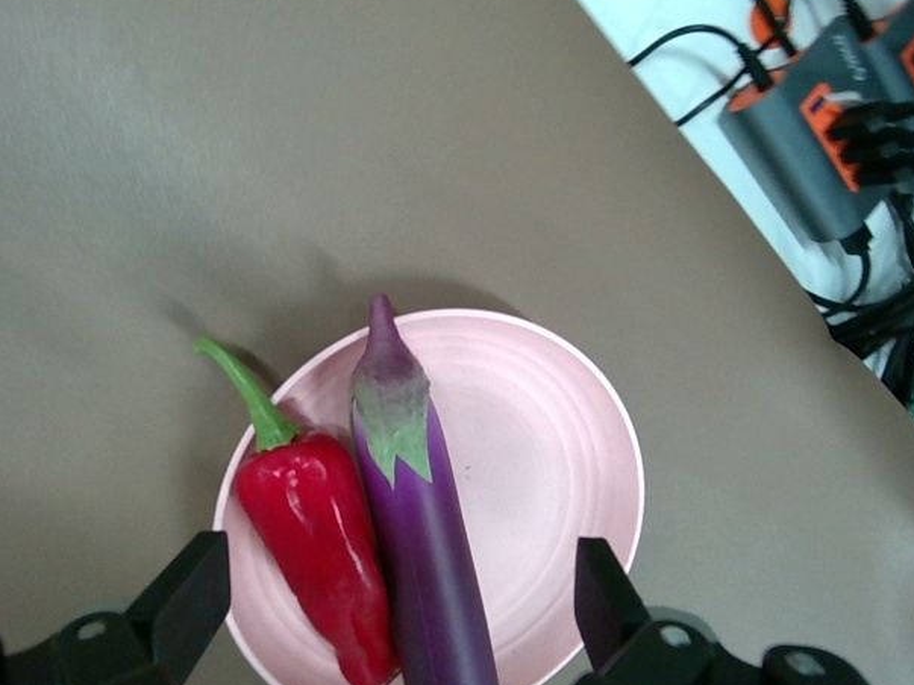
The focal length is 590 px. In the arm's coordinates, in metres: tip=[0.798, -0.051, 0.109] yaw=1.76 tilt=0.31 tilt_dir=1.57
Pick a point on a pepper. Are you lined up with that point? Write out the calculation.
Pepper: pixel (299, 485)
Going straight down, the gripper lands at: (361, 485)
Offset right in the image ≈ -0.025 m
Offset up in the image ≈ 0.005 m
Image right, in the arm's axes = (cos(yaw), sin(yaw)) = (cos(1.76), sin(1.76)) = (-0.188, 0.982)
Image up, in the arm's axes = (-sin(yaw), cos(yaw)) = (-0.982, -0.188)
Move = offset right × image right + offset up × image up = -0.025 × (-0.188, 0.982) + 0.005 × (-0.982, -0.188) = (0.000, -0.025) m
Target = tip + move = (0.798, -0.051) + (0.000, -0.025) = (0.798, -0.076) m
Distance to move = √(0.000² + (-0.025)²) = 0.025 m
Lined up (within 0.02 m)? 0.025 ≥ 0.02, so no
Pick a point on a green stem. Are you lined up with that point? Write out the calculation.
Green stem: pixel (275, 431)
Going straight down, the gripper lands at: (361, 485)
Offset right in the image ≈ -0.031 m
Offset up in the image ≈ 0.023 m
Image right, in the arm's axes = (cos(yaw), sin(yaw)) = (cos(1.76), sin(1.76)) = (-0.188, 0.982)
Image up, in the arm's axes = (-sin(yaw), cos(yaw)) = (-0.982, -0.188)
Move = offset right × image right + offset up × image up = -0.031 × (-0.188, 0.982) + 0.023 × (-0.982, -0.188) = (-0.017, -0.035) m
Target = tip + move = (0.798, -0.051) + (-0.017, -0.035) = (0.781, -0.086) m
Distance to move = √((-0.017)² + (-0.035)²) = 0.039 m
Lined up (within 0.02 m)? 0.039 ≥ 0.02, so no
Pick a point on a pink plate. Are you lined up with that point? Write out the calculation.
Pink plate: pixel (541, 438)
Going straight down, the gripper lands at: (361, 485)
Offset right in the image ≈ 0.096 m
Offset up in the image ≈ -0.002 m
Image right, in the arm's axes = (cos(yaw), sin(yaw)) = (cos(1.76), sin(1.76)) = (-0.188, 0.982)
Image up, in the arm's axes = (-sin(yaw), cos(yaw)) = (-0.982, -0.188)
Move = offset right × image right + offset up × image up = 0.096 × (-0.188, 0.982) + (-0.002) × (-0.982, -0.188) = (-0.016, 0.095) m
Target = tip + move = (0.798, -0.051) + (-0.016, 0.095) = (0.782, 0.044) m
Distance to move = √((-0.016)² + 0.095²) = 0.096 m
Lined up (within 0.02 m)? 0.096 ≥ 0.02, so no
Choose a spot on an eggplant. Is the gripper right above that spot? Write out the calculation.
Eggplant: pixel (440, 625)
Going straight down, the gripper lands at: (361, 485)
Offset right in the image ≈ 0.026 m
Offset up in the image ≈ -0.056 m
Image right, in the arm's axes = (cos(yaw), sin(yaw)) = (cos(1.76), sin(1.76)) = (-0.188, 0.982)
Image up, in the arm's axes = (-sin(yaw), cos(yaw)) = (-0.982, -0.188)
Move = offset right × image right + offset up × image up = 0.026 × (-0.188, 0.982) + (-0.056) × (-0.982, -0.188) = (0.050, 0.036) m
Target = tip + move = (0.798, -0.051) + (0.050, 0.036) = (0.848, -0.015) m
Distance to move = √(0.050² + 0.036²) = 0.062 m
Lined up (within 0.02 m)? 0.062 ≥ 0.02, so no
